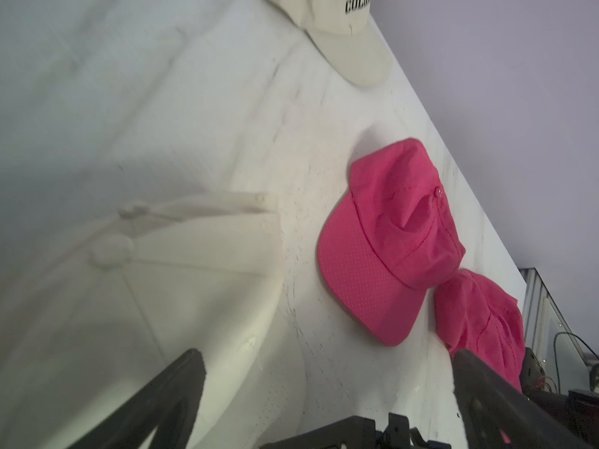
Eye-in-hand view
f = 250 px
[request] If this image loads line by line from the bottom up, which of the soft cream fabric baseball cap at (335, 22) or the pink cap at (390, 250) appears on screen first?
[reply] The pink cap.
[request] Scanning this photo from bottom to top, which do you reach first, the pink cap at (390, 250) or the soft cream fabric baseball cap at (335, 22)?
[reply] The pink cap.
